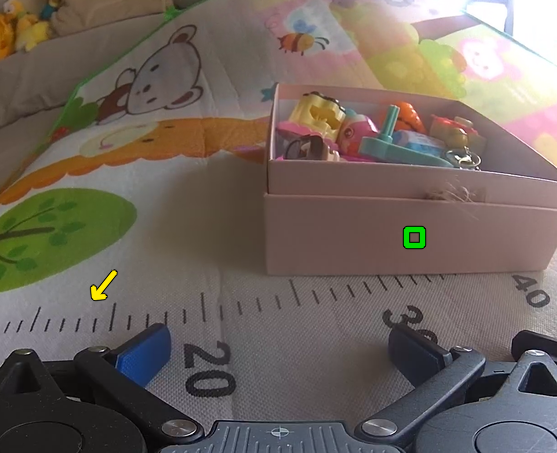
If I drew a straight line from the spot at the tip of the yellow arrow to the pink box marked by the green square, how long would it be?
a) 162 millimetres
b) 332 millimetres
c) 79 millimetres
a) 162 millimetres

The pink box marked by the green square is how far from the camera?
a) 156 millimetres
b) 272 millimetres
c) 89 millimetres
a) 156 millimetres

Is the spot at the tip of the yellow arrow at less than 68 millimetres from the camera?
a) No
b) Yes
a) No

